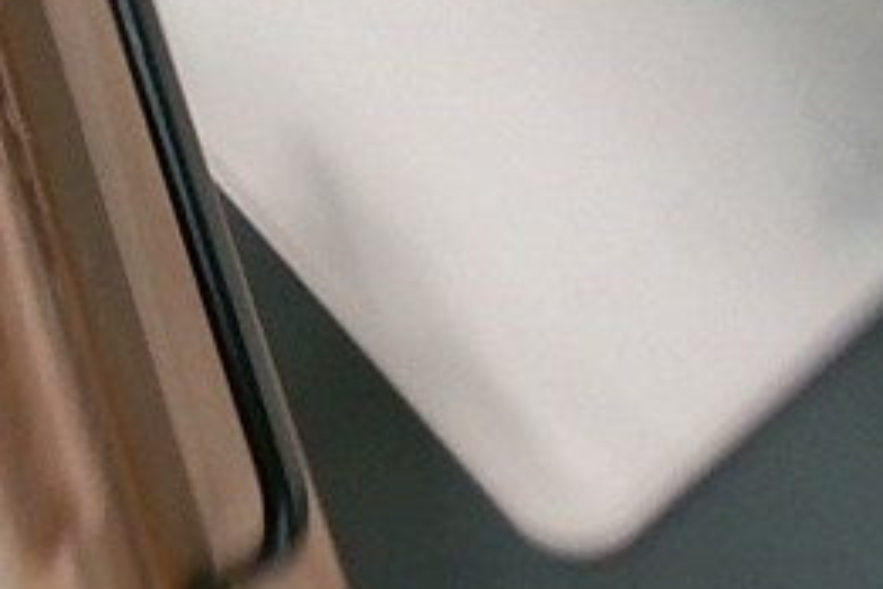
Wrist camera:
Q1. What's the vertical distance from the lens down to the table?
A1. ~54.2cm

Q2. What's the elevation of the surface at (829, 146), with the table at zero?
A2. ~0.0cm

